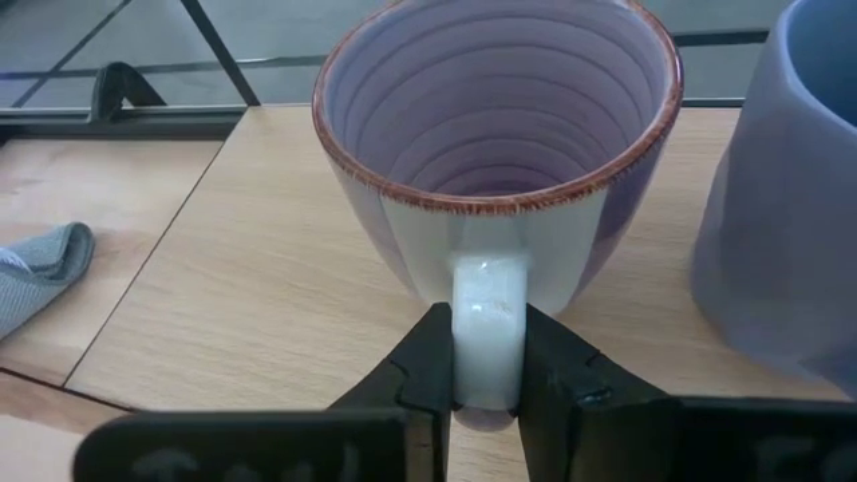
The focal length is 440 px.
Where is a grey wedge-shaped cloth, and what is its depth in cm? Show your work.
Pixel: (46, 261)
Opposite edges: (14, 244), (54, 296)
Apparent size = sqrt((54 - 14)**2 + (296 - 244)**2) = 66 px
Physical size ~ 4.2 cm
Depth = focal length * physical size / apparent size = 440 * 4.2 / 66 = 28.0 cm
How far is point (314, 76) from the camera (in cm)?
194.5
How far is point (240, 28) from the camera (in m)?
2.393
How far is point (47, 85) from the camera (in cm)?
247.3
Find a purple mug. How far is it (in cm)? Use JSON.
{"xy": [774, 260], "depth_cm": 10.4}
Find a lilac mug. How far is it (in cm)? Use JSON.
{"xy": [496, 105], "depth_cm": 14.4}
